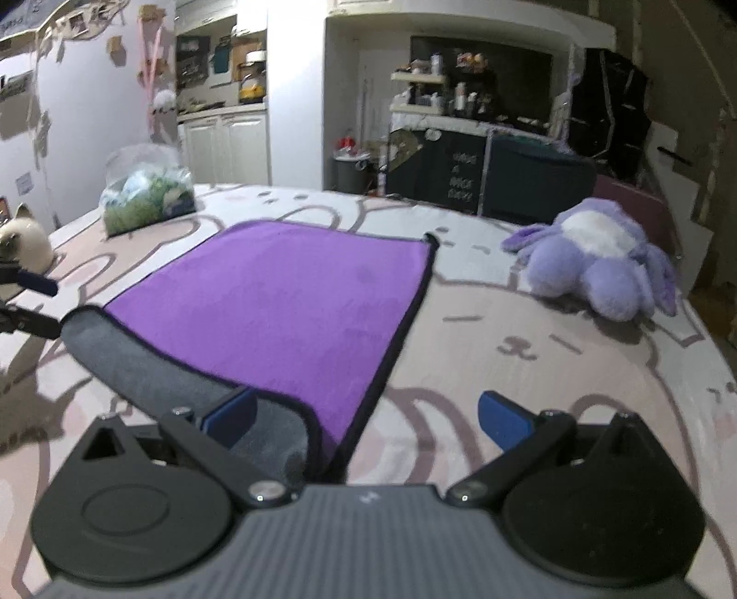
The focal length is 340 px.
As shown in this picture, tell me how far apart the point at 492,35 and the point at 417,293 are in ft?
7.32

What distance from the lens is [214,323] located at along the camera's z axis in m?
0.28

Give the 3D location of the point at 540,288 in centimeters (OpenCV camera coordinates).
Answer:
(17.8, -2.5, 32.4)

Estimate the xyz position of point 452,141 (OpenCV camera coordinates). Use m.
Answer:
(0.504, -1.033, 1.840)

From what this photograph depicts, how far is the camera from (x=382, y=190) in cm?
224.5

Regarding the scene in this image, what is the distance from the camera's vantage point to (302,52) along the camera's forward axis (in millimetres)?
1706

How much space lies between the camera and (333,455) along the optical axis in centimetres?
18.9

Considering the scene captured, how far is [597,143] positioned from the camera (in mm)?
1379

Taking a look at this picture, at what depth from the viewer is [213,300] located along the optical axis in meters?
0.31

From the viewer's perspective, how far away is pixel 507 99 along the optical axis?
1.83 m

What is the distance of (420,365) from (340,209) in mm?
358

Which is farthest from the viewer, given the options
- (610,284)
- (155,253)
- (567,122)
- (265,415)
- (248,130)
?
(248,130)

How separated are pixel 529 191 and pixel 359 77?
1.83 metres

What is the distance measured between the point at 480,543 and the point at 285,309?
0.28 metres

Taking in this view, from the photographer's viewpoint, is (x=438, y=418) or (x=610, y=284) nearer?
(x=438, y=418)

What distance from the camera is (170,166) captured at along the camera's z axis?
507 millimetres

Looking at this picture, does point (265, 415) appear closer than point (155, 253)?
Yes
